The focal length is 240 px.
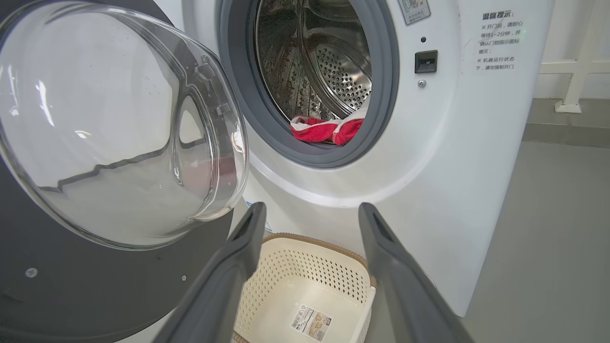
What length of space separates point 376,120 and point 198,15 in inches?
14.56

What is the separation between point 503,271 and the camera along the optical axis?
0.49 m

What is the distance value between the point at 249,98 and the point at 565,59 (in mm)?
1035

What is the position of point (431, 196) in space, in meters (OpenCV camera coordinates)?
(0.173, 0.037, 0.318)

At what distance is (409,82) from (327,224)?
0.34 metres

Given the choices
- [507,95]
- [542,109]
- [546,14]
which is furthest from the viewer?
[542,109]

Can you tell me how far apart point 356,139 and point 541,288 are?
48.7cm

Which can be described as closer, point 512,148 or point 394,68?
point 512,148

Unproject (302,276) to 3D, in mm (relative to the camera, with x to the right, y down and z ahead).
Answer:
(-6, 268, 587)

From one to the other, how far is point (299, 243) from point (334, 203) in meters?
0.15

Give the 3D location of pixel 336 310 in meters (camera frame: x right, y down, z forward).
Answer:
(0.068, 0.305, 0.500)

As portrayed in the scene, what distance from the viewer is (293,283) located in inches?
23.01

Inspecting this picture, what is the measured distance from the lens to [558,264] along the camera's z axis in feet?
1.53

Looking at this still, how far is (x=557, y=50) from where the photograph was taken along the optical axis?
730 millimetres

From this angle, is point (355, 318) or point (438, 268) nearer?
point (438, 268)

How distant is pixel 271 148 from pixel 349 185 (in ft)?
0.63

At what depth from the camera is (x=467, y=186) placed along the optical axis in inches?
10.98

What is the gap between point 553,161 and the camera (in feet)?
2.30

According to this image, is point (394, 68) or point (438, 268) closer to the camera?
point (394, 68)

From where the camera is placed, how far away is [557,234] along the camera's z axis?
519 millimetres

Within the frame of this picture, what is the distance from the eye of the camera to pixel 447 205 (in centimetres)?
31.0

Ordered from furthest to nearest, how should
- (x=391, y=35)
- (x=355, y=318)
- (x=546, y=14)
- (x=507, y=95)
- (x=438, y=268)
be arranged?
(x=355, y=318) > (x=438, y=268) > (x=391, y=35) > (x=507, y=95) > (x=546, y=14)

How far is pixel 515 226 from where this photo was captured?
565 mm
